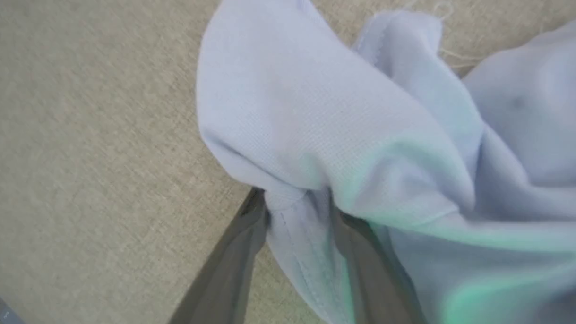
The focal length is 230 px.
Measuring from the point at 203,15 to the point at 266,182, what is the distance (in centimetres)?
7.8

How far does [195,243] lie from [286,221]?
42 mm

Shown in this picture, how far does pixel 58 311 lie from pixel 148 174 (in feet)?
0.322

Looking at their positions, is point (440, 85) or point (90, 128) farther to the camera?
point (90, 128)

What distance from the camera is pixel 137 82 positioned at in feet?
0.342

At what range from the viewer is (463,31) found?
0.309ft

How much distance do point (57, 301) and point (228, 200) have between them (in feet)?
0.380

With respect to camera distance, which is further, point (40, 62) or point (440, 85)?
point (40, 62)

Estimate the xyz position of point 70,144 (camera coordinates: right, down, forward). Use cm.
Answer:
(-10.6, -0.8, 11.1)

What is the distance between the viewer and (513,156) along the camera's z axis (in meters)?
0.090

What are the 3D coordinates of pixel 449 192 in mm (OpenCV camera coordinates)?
(62, 12, 88)

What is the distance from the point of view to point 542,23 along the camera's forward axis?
0.301 ft

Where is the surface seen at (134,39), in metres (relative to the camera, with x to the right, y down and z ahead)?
(-0.070, -0.056, 0.104)

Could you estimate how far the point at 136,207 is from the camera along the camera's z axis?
107mm

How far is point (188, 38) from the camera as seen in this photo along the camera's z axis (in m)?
0.101

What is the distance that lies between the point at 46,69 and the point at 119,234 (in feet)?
0.294

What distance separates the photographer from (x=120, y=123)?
0.106m

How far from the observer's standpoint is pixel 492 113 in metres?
0.093

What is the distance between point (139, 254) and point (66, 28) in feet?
0.378

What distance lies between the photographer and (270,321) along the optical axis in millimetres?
105
